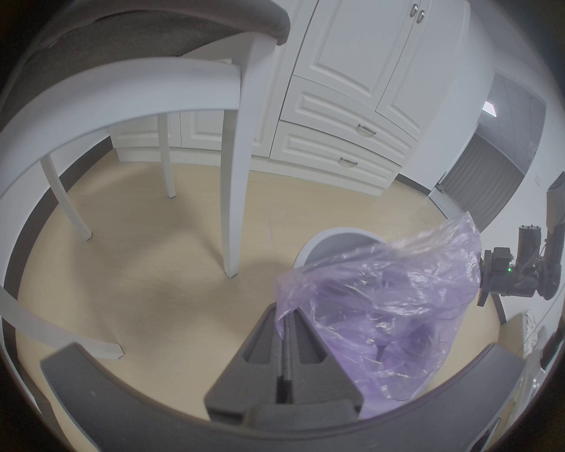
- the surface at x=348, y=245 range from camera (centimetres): 21
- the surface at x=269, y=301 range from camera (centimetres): 34
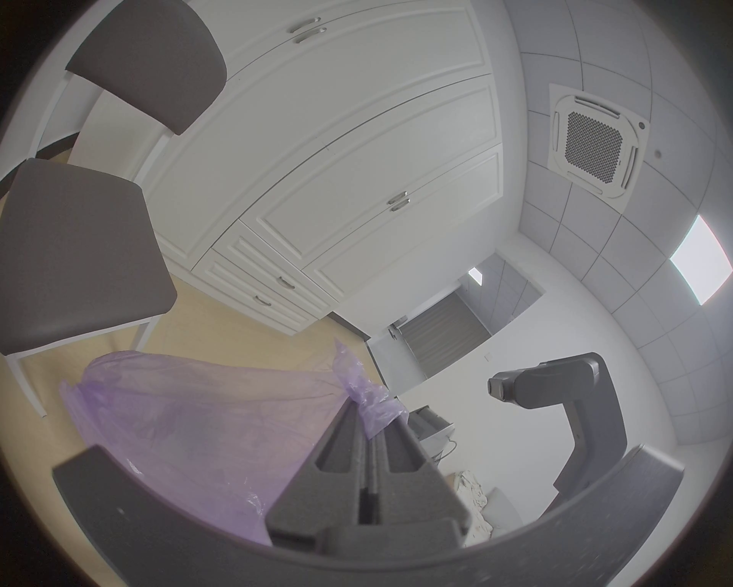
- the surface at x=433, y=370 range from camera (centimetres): 584
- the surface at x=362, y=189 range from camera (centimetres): 80
